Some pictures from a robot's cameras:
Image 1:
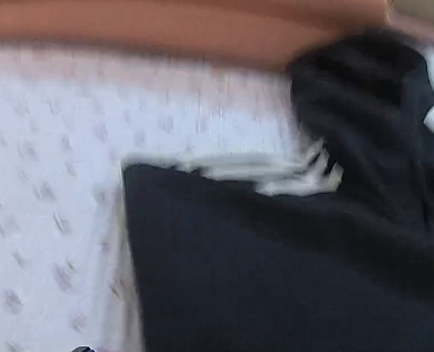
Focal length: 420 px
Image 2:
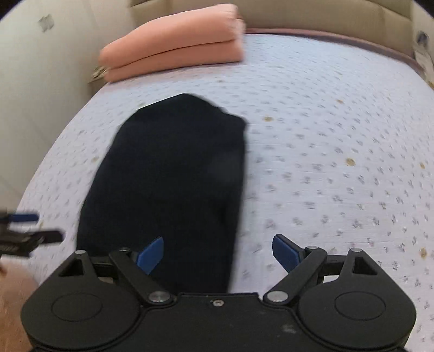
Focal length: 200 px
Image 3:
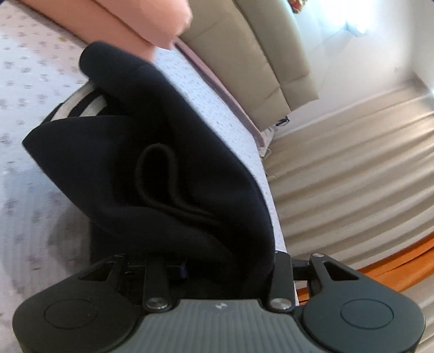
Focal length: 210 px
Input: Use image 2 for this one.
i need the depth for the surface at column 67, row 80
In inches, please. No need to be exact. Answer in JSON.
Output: {"value_in": 41}
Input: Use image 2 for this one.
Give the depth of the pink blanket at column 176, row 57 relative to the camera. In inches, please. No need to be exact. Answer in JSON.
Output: {"value_in": 25}
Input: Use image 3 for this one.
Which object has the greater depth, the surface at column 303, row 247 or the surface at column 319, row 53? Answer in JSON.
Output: {"value": "surface at column 303, row 247"}
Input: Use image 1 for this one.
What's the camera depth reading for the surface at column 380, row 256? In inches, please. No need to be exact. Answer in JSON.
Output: {"value_in": 10}
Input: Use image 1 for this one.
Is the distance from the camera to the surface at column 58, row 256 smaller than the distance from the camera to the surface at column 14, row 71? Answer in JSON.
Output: {"value": true}
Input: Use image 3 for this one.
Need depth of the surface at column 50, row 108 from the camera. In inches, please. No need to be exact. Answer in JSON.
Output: {"value_in": 9}
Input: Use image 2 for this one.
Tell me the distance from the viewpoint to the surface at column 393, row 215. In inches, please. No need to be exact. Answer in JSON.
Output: {"value_in": 10}
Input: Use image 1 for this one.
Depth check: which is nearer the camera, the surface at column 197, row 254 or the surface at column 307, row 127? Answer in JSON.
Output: {"value": "surface at column 197, row 254"}
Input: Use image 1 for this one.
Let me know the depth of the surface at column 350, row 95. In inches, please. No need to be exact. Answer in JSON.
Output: {"value_in": 17}
